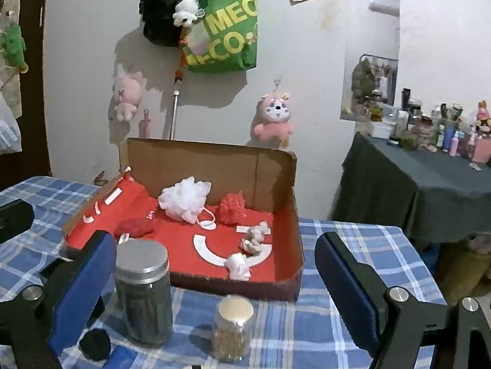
Input: Which way should I slide the crop box to centre the black pom near column 95, row 343, right or left?
Output: left
Input: If the image were flipped so that left becomes right, which side of the red pouf near column 233, row 207 would the black pom near column 95, row 343 be on, right or left?
Output: right
Input: Dragging the mouse pointer from the red pouf near column 233, row 207 to the tall grey-lidded jar near column 143, row 296 in this image, which way would it move, right or left?
Output: left
Input: With depth measured from the camera, does `depth(the black pom near column 95, row 343) < depth(the red pouf near column 233, row 207)` hold?
Output: yes
